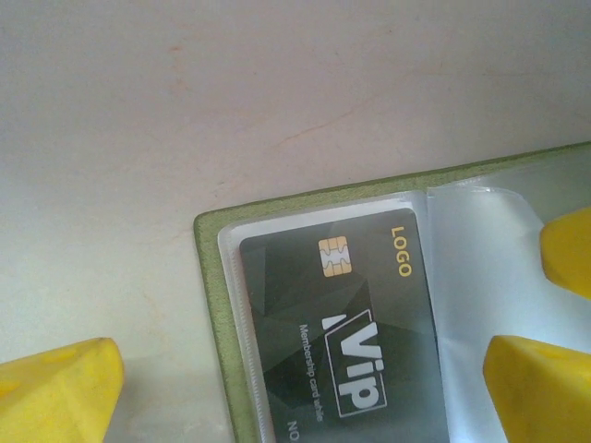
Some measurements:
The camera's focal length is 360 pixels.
| the dark VIP card near 341,332 camera depth | 11 cm |
| depth reading for pixel 463,217 | 12 cm |
| depth reading for pixel 197,89 | 12 cm |
| pixel 153,52–pixel 345,413 distance | 13 cm |
| camera range to pixel 423,209 | 12 cm |
